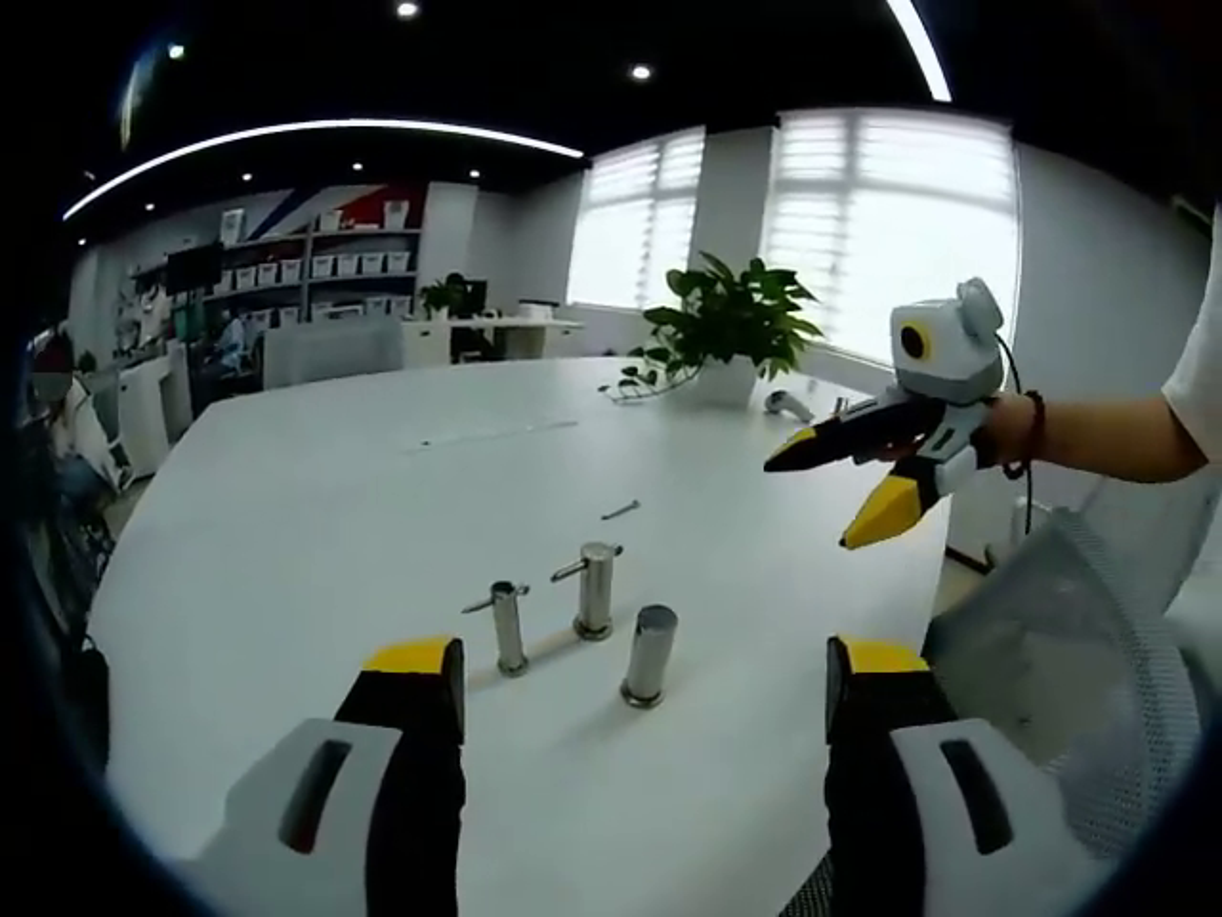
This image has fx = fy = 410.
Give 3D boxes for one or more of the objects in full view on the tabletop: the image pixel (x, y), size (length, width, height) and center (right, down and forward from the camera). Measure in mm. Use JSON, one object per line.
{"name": "metal cylinder", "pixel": [642, 684], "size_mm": [21, 15, 65], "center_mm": [18, 107, 193]}

